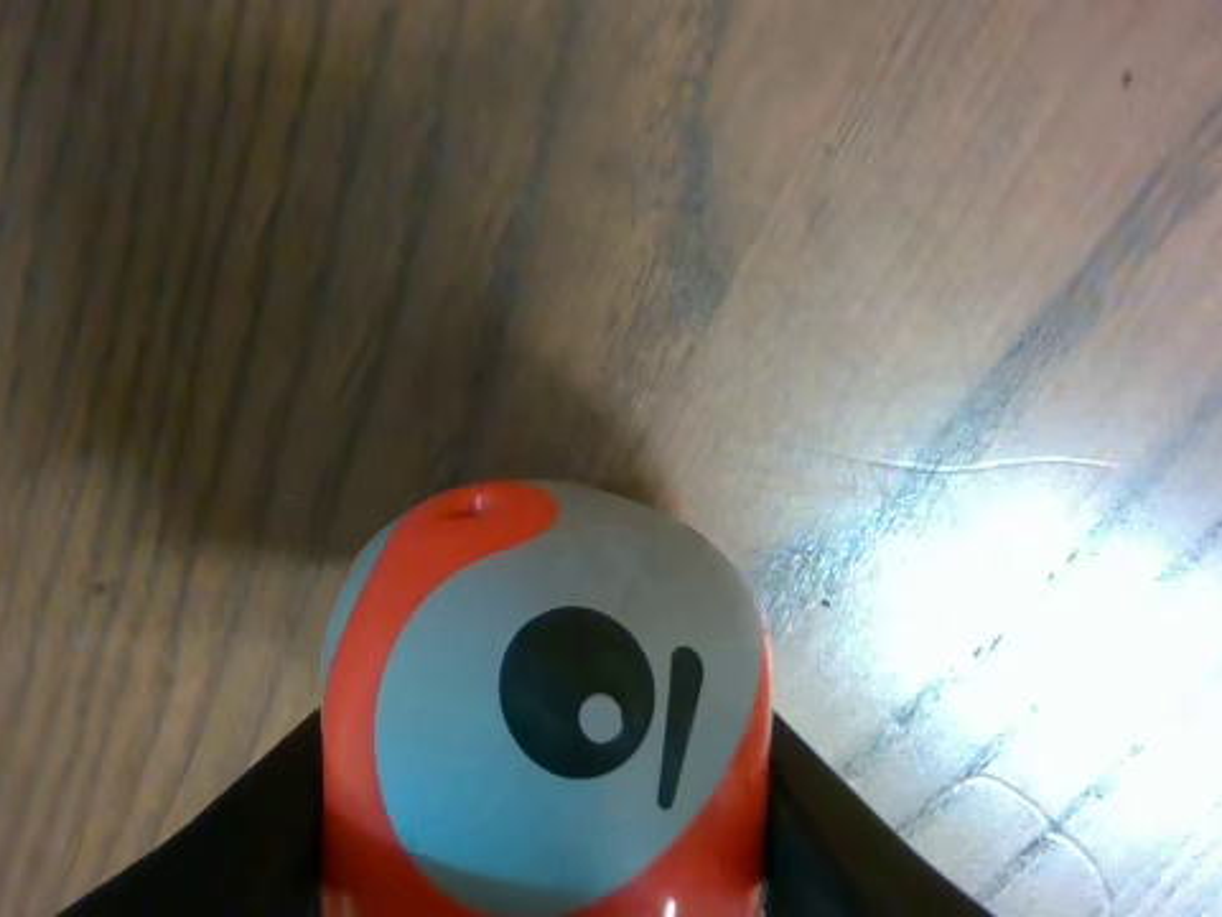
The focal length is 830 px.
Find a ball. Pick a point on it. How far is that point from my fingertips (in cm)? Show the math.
Where the fingertips would meet: at (540, 758), depth ≈ 9.5 cm
Ball: at (546, 648), depth ≈ 7.1 cm
Ahead = object depth - fingertip depth = 7.1 - 9.5 = -2.4 cm
Right of the fingertips ≈ 0.1 cm
Down from the fingertips ≈ -1.8 cm
Distance = √(ahead² + right² + down²) = √((-2.4)² + 0.1² + (-1.8)²) = 3.0 cm
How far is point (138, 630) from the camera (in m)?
0.127
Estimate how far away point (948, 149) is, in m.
0.097
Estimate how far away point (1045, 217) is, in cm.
9.8
